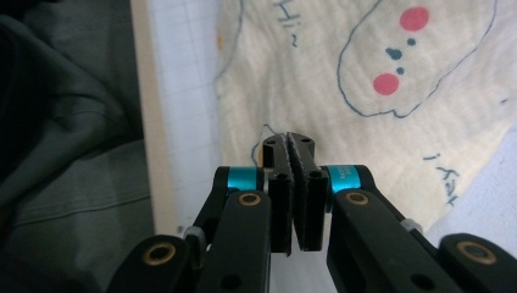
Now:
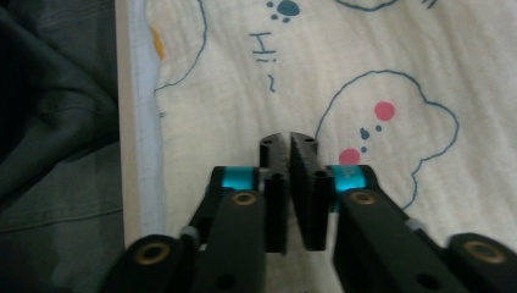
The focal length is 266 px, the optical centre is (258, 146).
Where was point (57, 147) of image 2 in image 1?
[74, 146]
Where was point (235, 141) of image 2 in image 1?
[249, 121]
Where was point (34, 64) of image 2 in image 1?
[51, 72]
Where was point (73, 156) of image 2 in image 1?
[88, 155]
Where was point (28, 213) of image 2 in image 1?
[50, 205]
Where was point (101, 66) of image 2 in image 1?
[111, 74]
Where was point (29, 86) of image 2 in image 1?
[46, 92]
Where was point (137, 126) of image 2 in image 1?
[165, 113]
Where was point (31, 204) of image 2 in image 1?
[51, 197]
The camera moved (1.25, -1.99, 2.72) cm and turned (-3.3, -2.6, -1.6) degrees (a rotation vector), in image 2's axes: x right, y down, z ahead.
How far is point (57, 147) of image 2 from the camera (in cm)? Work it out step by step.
Same point in image 1: (74, 146)
Lens distortion: small
With the camera's turn undone = (74, 146) rotated by (3.3, 2.6, 1.6) degrees = (91, 126)
Parallax in x = 91 - 57 = 34 px
Pixels from centre = 91 - 258 = -167 px
Depth = (focal length * move right - pixels from centre * move ahead) / parallax = (266 * 1.25 - (-167) * 2.72) / 34 = (332.5 - (-454.24)) / 34 = 786.74 / 34 = 23.1 cm
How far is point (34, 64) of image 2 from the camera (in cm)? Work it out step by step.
Same point in image 1: (51, 72)
Lens distortion: small
With the camera's turn undone = (51, 72) rotated by (3.3, 2.6, 1.6) degrees = (69, 52)
Parallax in x = 69 - 34 = 35 px
Pixels from centre = 69 - 258 = -189 px
Depth = (focal length * move right - pixels from centre * move ahead) / parallax = (266 * 1.25 - (-189) * 2.72) / 35 = (332.5 - (-514.08)) / 35 = 846.58 / 35 = 24.2 cm
